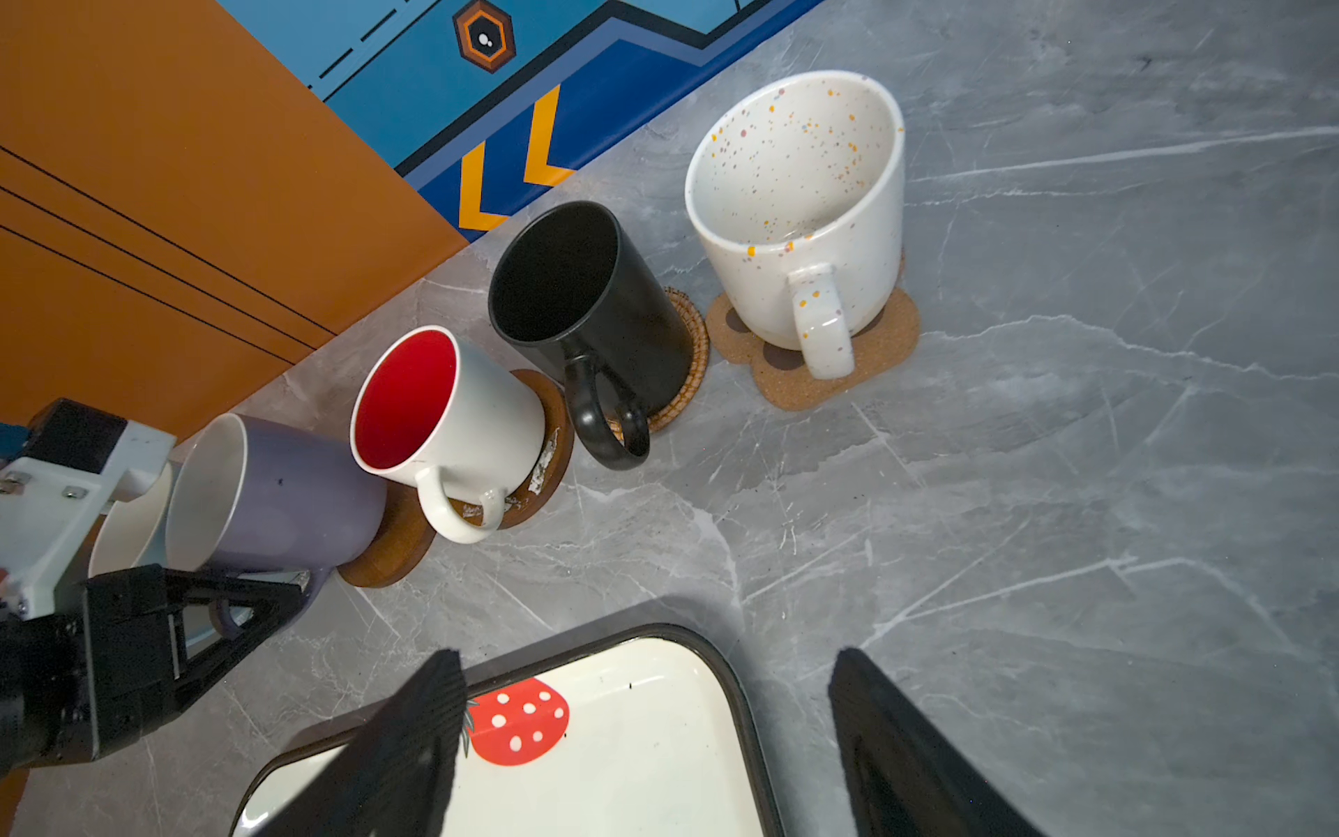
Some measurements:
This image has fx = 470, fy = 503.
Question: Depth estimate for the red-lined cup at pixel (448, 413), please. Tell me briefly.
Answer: Maybe 24.3 cm.

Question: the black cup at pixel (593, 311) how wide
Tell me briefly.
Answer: 7.3 cm, roughly.

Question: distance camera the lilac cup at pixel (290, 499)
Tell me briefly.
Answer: Around 27.5 cm.

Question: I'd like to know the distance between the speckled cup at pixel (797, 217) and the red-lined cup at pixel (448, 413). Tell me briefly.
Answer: Around 22.0 cm.

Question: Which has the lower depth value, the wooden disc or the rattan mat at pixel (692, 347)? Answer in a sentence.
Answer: That would be the rattan mat.

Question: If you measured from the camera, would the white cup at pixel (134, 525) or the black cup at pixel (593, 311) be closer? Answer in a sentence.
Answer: The black cup is nearer.

